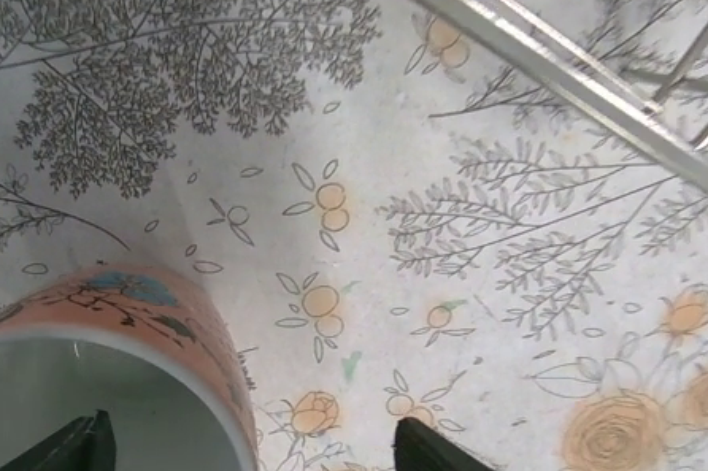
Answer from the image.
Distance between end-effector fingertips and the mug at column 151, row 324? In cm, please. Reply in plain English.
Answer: About 3 centimeters straight-line.
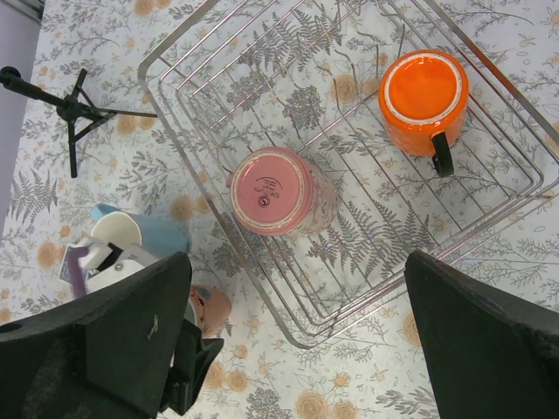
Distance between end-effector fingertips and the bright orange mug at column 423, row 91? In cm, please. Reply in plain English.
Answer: About 27 centimeters straight-line.
